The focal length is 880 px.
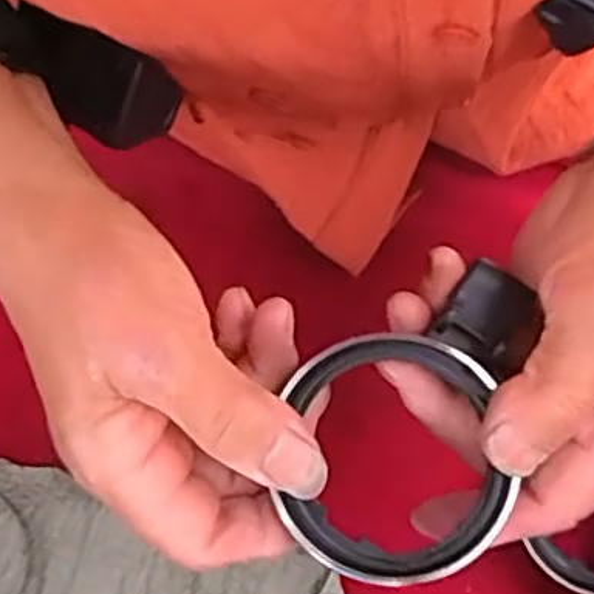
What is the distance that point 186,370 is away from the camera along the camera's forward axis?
0.230m

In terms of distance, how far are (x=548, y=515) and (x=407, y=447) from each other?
0.497 ft

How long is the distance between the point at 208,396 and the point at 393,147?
205 mm

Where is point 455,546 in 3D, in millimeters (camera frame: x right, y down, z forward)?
(44, 70, 247)

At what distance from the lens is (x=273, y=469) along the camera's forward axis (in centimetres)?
24.0

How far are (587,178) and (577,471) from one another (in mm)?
87

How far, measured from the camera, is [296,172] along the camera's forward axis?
409 millimetres

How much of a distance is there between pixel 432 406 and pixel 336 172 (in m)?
0.166

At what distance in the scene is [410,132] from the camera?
0.400m

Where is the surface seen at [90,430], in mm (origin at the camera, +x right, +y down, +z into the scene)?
(-56, 36, 233)

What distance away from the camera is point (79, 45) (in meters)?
0.292

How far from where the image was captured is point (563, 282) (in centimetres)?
24.4

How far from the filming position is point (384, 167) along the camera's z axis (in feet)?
1.330

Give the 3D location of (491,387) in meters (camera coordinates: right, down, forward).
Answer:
(0.055, 0.026, 0.253)

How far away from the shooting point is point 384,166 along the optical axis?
0.405 meters

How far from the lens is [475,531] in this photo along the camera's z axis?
0.248m

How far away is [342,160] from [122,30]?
0.521ft
